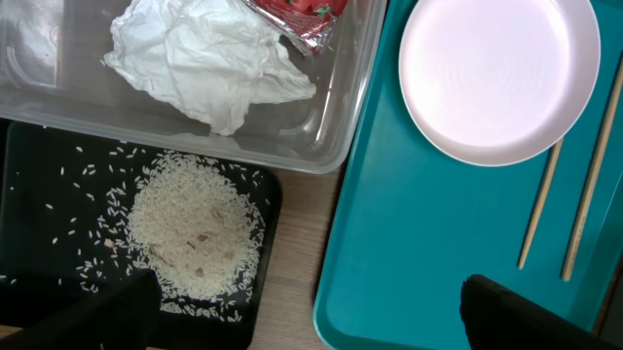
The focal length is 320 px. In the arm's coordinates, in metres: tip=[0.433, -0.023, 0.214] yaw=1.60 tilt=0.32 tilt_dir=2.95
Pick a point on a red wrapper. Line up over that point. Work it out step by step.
Red wrapper: at (304, 18)
Going straight down, the gripper lands at: (295, 179)
Error right in the picture ≈ 0.006 m
Error up in the picture ≈ 0.138 m
Picture right, in the arm's axes = (cos(yaw), sin(yaw)) = (cos(1.60), sin(1.60)) = (-0.029, 1.000)
Picture up, in the arm's axes = (-sin(yaw), cos(yaw)) = (-1.000, -0.029)
Move = error right * picture right + error up * picture up = 0.006 * (-0.029, 1.000) + 0.138 * (-1.000, -0.029) = (-0.138, 0.002) m
Target = tip + move = (0.433, -0.023) + (-0.138, 0.002) = (0.295, -0.021) m
Distance to move = sqrt((-0.138)^2 + 0.002^2) = 0.138 m
Lined up before the move (within 0.02 m)? 0.138 >= 0.02, so no
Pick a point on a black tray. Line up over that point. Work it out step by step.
Black tray: at (37, 262)
Going straight down, the gripper lands at: (295, 179)
Error right in the picture ≈ -0.254 m
Error up in the picture ≈ -0.082 m
Picture right, in the arm's axes = (cos(yaw), sin(yaw)) = (cos(1.60), sin(1.60)) = (-0.029, 1.000)
Picture up, in the arm's axes = (-sin(yaw), cos(yaw)) = (-1.000, -0.029)
Move = error right * picture right + error up * picture up = -0.254 * (-0.029, 1.000) + (-0.082) * (-1.000, -0.029) = (0.089, -0.252) m
Target = tip + move = (0.433, -0.023) + (0.089, -0.252) = (0.522, -0.275) m
Distance to move = sqrt(0.089^2 + (-0.252)^2) = 0.267 m
Lined up before the move (within 0.02 m)? 0.267 >= 0.02, so no
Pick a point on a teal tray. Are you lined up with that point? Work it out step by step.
Teal tray: at (433, 212)
Going straight down, the gripper lands at: (295, 179)
Error right in the picture ≈ 0.141 m
Error up in the picture ≈ -0.034 m
Picture right, in the arm's axes = (cos(yaw), sin(yaw)) = (cos(1.60), sin(1.60)) = (-0.029, 1.000)
Picture up, in the arm's axes = (-sin(yaw), cos(yaw)) = (-1.000, -0.029)
Move = error right * picture right + error up * picture up = 0.141 * (-0.029, 1.000) + (-0.034) * (-1.000, -0.029) = (0.030, 0.142) m
Target = tip + move = (0.433, -0.023) + (0.030, 0.142) = (0.463, 0.119) m
Distance to move = sqrt(0.030^2 + 0.142^2) = 0.145 m
Lined up (within 0.02 m)? 0.145 >= 0.02, so no
